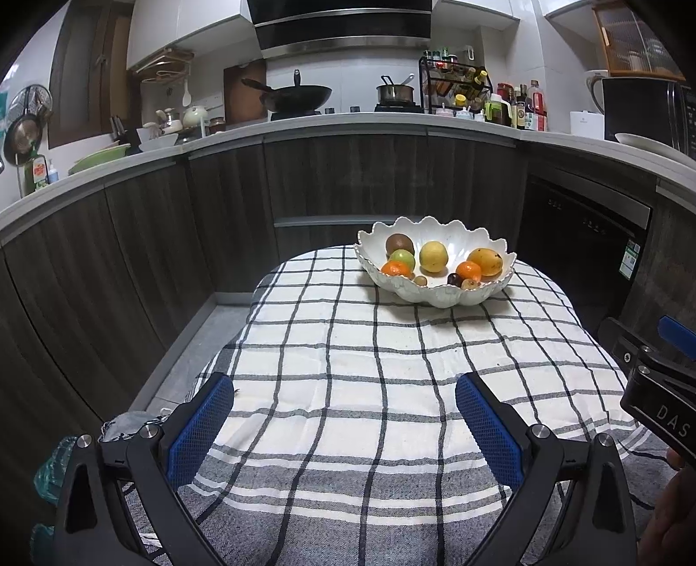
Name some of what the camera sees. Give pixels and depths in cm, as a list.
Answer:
- wok (294, 97): 93.2 cm
- pot (395, 93): 93.8 cm
- yellow pear (434, 256): 45.1 cm
- dark wooden kitchen counter (347, 174): 92.0 cm
- green apple (402, 258): 45.0 cm
- mango (484, 261): 42.4 cm

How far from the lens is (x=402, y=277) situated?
350 mm

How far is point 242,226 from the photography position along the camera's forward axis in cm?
104.7

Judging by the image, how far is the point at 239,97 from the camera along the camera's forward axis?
1.196m

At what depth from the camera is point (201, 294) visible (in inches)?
44.15

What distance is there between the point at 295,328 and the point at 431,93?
131.0 centimetres

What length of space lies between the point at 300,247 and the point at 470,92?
1.156 meters

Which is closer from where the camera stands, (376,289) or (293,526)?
(293,526)

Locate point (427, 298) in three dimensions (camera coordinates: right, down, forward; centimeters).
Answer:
(11.0, 2.0, 36.1)

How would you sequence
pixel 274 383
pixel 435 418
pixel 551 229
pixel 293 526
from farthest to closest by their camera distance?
pixel 551 229 → pixel 274 383 → pixel 435 418 → pixel 293 526

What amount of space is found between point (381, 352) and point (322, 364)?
75mm

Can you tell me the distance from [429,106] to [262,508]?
140.7cm

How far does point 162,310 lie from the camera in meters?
0.848

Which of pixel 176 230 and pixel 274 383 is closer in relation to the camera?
pixel 274 383

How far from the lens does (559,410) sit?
21.1 centimetres

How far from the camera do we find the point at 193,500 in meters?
0.147

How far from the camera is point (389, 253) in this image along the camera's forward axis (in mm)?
502

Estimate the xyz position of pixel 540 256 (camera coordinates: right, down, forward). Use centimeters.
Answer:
(68.0, -10.4, 78.1)
